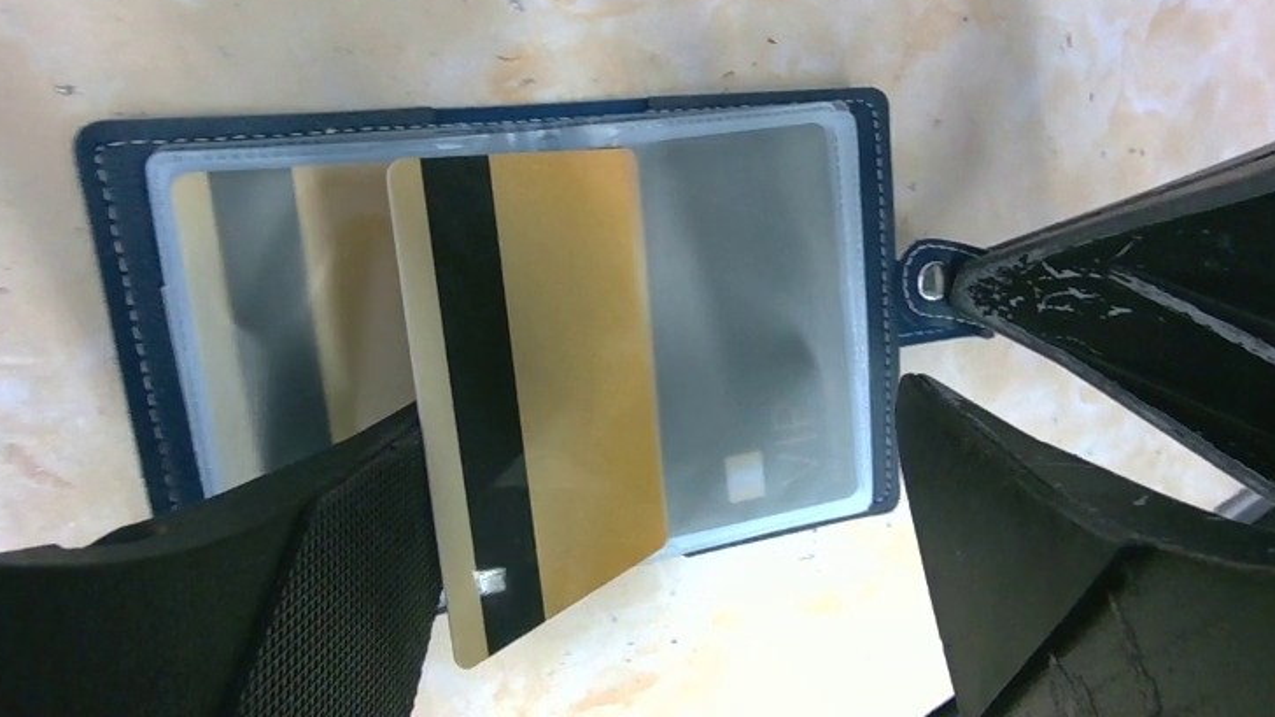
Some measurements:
The gold credit card at column 517, row 221, length end to end in centimetres?
=> 7.9 cm.
How far off is the gold credit card at column 517, row 221 from whoever took this picture in centimetres?
=> 12.4 cm.
